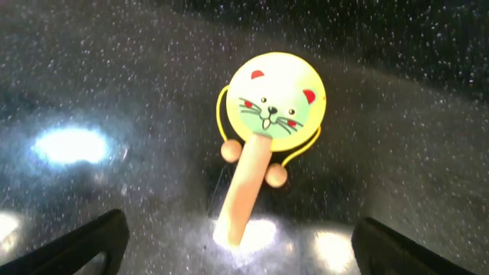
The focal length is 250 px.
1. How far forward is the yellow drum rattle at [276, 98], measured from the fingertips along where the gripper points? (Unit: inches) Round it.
2 in along the approach axis.
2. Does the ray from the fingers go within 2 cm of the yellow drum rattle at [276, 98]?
no
